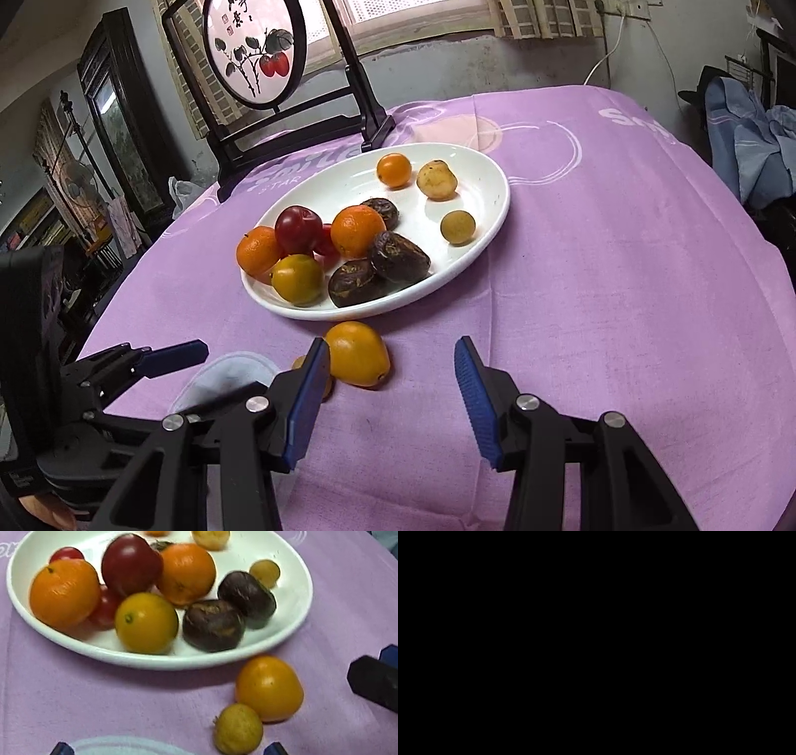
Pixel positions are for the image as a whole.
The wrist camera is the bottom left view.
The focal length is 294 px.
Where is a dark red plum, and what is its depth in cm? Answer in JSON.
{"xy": [130, 564], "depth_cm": 16.4}
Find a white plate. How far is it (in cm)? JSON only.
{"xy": [291, 617], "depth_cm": 19.5}
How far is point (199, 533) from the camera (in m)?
0.27
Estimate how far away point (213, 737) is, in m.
0.16
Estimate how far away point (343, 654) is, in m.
0.21
